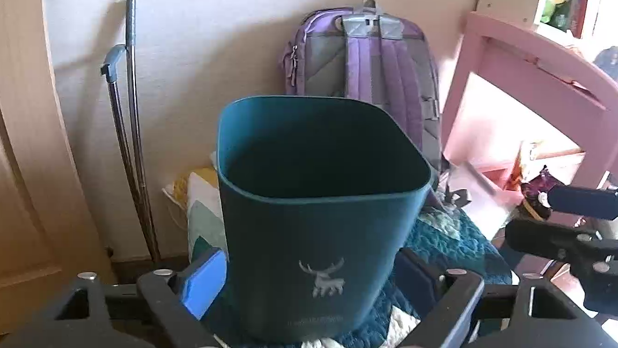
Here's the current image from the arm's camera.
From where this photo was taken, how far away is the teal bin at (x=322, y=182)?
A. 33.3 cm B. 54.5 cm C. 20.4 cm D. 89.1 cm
B.
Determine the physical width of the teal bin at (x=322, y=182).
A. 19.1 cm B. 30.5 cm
A.
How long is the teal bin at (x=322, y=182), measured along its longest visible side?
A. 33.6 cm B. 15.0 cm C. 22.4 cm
A.
